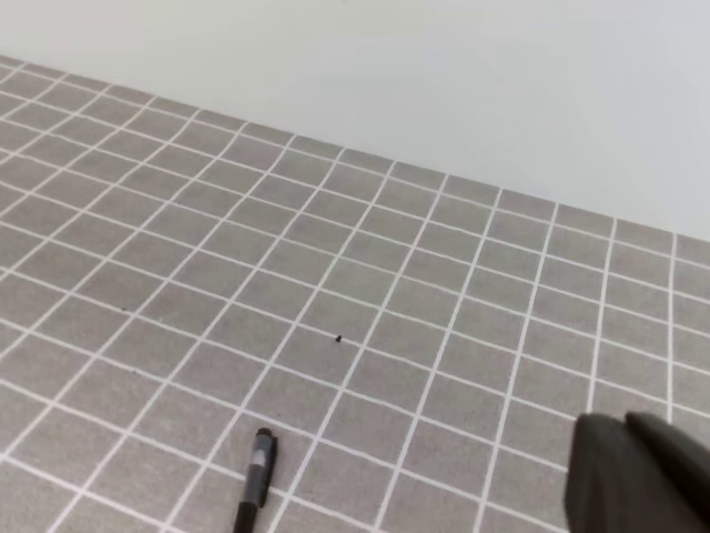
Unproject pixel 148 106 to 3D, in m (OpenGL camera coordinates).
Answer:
(-0.203, 0.187, -0.705)

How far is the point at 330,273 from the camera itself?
551mm

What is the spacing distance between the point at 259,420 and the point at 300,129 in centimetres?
34.1

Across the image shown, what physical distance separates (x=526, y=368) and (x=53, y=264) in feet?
1.19

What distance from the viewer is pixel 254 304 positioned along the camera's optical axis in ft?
1.69

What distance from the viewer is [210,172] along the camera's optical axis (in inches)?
25.06

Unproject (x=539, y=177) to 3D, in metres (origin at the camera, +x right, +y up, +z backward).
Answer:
(0.176, 0.098, -0.608)

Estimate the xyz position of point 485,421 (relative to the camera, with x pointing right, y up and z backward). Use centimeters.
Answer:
(9.4, -8.9, -44.9)

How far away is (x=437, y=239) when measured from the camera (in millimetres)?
589

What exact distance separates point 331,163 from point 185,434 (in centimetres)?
33.1

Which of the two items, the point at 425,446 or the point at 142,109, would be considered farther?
the point at 142,109

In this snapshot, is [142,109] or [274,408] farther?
[142,109]

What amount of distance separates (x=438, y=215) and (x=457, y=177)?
57mm

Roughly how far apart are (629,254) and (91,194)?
472mm

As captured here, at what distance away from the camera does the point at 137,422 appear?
0.42 metres

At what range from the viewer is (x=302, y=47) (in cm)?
61.5

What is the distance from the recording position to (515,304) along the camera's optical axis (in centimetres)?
53.3

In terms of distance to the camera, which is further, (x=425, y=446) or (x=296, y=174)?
(x=296, y=174)

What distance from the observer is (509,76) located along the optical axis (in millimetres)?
558

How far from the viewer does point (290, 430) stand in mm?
431

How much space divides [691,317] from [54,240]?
0.51 metres
